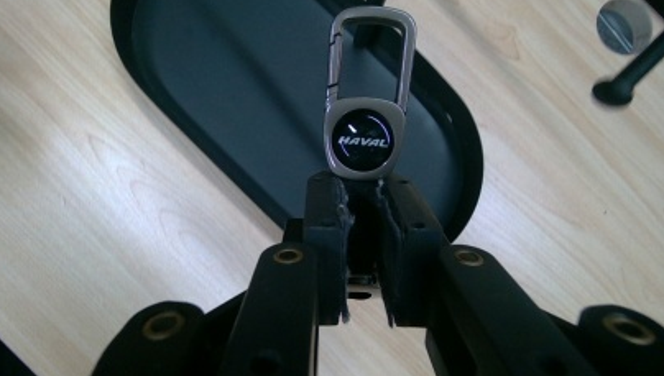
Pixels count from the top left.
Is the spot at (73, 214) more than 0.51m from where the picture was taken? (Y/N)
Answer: N
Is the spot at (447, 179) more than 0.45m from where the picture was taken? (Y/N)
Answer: N
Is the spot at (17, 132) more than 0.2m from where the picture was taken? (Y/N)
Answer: Y
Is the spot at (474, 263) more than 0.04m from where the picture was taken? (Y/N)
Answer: Y
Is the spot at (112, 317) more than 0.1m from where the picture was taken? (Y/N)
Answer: Y
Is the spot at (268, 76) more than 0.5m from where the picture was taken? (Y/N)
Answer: N
